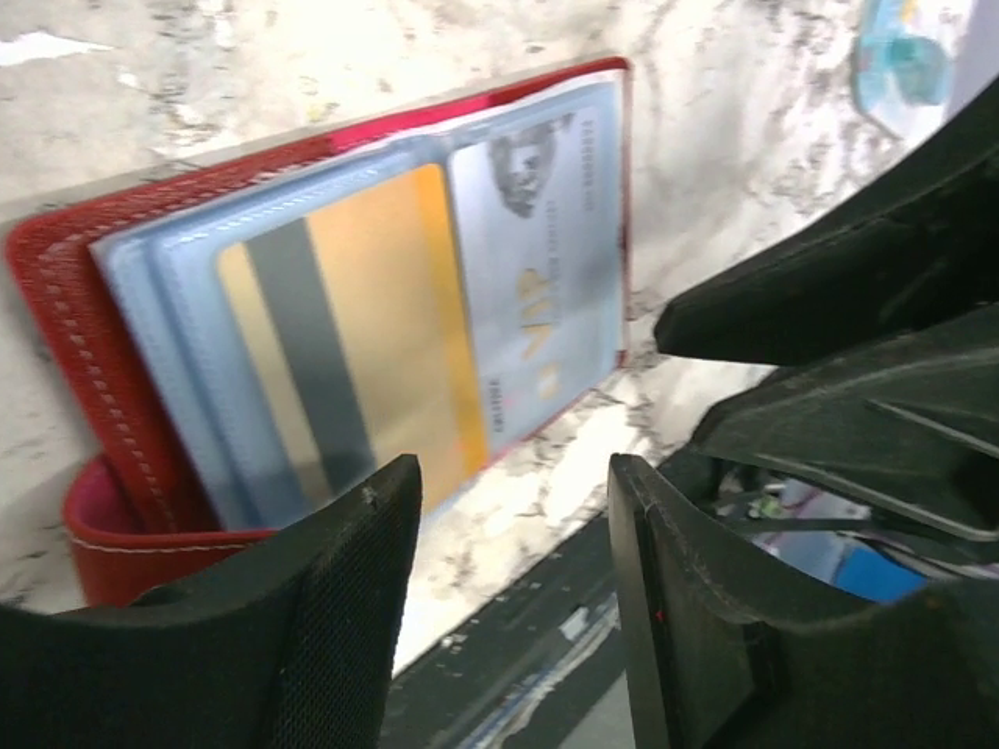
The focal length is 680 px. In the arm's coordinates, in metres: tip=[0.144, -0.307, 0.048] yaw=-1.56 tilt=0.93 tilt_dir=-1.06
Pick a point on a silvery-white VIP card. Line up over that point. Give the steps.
Silvery-white VIP card: at (537, 175)
Spot straight below the gripper: (423, 422)
Gap right in the picture ≈ 0.043 m
Gap up in the picture ≈ 0.053 m
Picture right, in the arm's axes = (cos(yaw), sin(yaw)) = (cos(-1.56), sin(-1.56)) = (0.011, -1.000)
Picture up, in the arm's axes = (-sin(yaw), cos(yaw)) = (1.000, 0.011)
Move = gap right * picture right + gap up * picture up = 0.043 * (0.011, -1.000) + 0.053 * (1.000, 0.011) = (0.053, -0.042) m
New position = tip + move = (0.144, -0.307) + (0.053, -0.042) = (0.197, -0.349) m
Distance to move = sqrt(0.053^2 + (-0.042)^2) = 0.068 m
Lined up before moving (within 0.02 m)? 0.068 >= 0.02, so no
